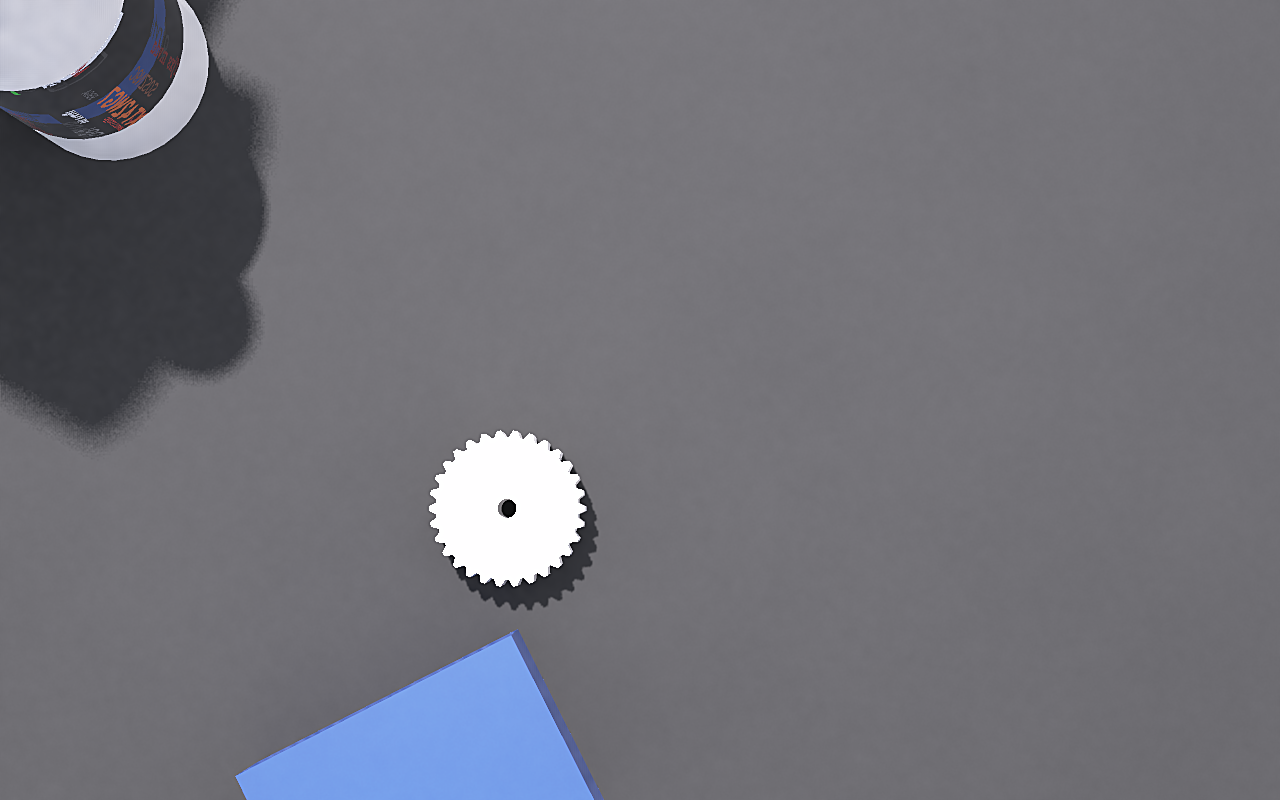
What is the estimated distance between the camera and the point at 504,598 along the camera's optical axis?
708mm

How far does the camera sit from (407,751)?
666 mm

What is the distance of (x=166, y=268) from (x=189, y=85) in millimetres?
57

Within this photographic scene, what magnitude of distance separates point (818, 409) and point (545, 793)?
0.472 ft

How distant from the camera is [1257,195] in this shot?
714mm

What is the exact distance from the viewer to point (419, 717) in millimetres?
667

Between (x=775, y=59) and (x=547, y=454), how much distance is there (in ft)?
0.47

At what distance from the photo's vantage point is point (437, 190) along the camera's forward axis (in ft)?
2.34

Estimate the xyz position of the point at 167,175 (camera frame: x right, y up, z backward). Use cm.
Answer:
(-14.5, 6.9, -71.4)

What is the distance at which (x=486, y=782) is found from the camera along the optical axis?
66.6cm

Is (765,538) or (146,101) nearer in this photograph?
(146,101)

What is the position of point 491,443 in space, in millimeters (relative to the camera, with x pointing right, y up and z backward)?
(-44, -13, -690)

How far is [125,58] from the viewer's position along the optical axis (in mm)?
623

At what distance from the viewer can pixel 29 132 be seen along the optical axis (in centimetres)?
71.5

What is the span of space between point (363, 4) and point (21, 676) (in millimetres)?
230

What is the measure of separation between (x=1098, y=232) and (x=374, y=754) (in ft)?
0.88

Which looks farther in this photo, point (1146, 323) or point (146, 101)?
point (1146, 323)

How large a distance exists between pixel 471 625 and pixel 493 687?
1.70 inches

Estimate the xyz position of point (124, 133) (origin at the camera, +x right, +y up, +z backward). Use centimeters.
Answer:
(-15.1, 7.8, -68.0)

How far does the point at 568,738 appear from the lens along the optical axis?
68.7 centimetres
